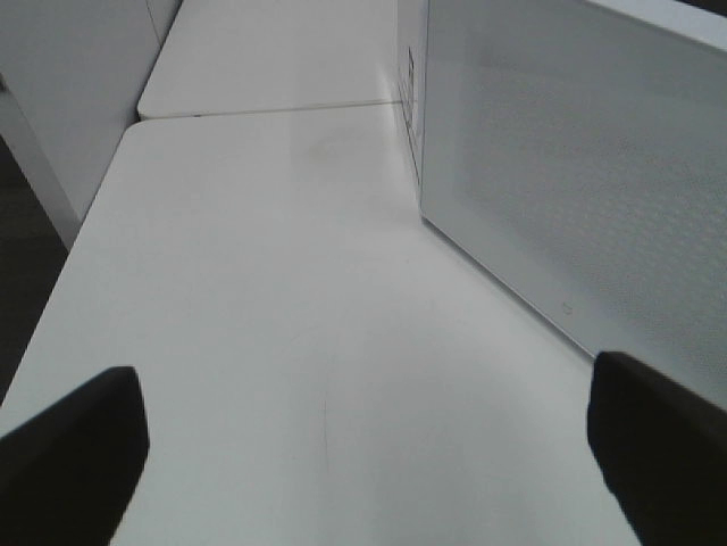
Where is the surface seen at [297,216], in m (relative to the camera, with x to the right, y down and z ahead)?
(-0.067, -0.033, 0.585)

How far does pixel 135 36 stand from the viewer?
80.2 centimetres

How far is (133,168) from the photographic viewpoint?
667 millimetres

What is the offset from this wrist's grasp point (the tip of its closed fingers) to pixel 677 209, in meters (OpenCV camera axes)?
(0.175, -0.053, 0.193)

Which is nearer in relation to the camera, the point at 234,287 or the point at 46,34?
the point at 234,287

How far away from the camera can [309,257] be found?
538mm

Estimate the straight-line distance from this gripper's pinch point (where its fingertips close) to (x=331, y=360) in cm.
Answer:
33.5

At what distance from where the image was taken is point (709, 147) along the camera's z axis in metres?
0.28

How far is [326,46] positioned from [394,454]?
26.44 inches

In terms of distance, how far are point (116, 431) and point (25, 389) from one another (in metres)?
0.41

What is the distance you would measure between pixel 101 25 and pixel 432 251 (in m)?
0.50

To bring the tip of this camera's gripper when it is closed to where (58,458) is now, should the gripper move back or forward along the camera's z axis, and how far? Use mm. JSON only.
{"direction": "back", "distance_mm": 32}

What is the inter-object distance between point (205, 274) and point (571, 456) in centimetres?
34.5

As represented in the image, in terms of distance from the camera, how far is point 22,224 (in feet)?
6.47

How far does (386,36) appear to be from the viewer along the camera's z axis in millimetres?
882

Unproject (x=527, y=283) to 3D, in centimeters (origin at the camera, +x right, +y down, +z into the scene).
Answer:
(13.6, 2.9, 46.1)

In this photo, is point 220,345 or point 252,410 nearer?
point 252,410

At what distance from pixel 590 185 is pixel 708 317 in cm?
10.2

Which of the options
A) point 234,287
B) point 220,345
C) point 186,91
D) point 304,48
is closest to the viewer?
point 220,345

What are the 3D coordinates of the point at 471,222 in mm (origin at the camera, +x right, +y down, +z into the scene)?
(97, -23, 492)

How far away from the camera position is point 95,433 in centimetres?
10.0

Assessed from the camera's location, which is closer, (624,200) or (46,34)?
(624,200)

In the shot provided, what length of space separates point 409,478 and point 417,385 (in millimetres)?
73

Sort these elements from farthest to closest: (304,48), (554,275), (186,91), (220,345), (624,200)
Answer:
(304,48)
(186,91)
(220,345)
(554,275)
(624,200)

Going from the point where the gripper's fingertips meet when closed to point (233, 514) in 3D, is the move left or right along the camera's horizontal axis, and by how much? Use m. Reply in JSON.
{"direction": "left", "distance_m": 0.083}

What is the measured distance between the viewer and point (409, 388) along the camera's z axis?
42.6 centimetres

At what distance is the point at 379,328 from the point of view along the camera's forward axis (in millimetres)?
470
